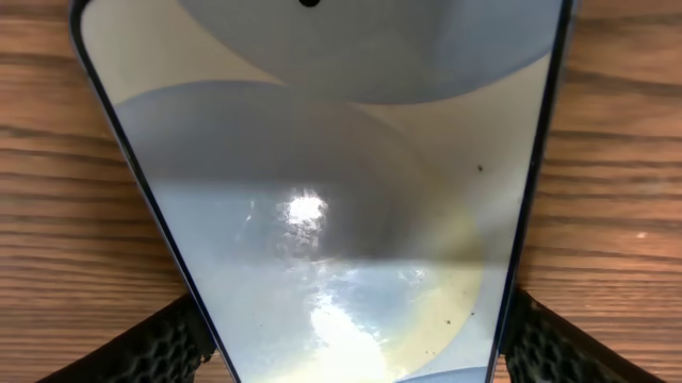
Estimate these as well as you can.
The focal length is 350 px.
Of the surface at (240, 217) and the surface at (521, 283), the more remote from the camera is the surface at (521, 283).
The Euclidean distance from the surface at (95, 319) to the surface at (240, 217) measures 67 mm.
The straight-line distance between the surface at (521, 283) and the surface at (338, 201) is 57 mm.
Relative to the camera, the surface at (487, 322) sits at a depth of 85 mm.
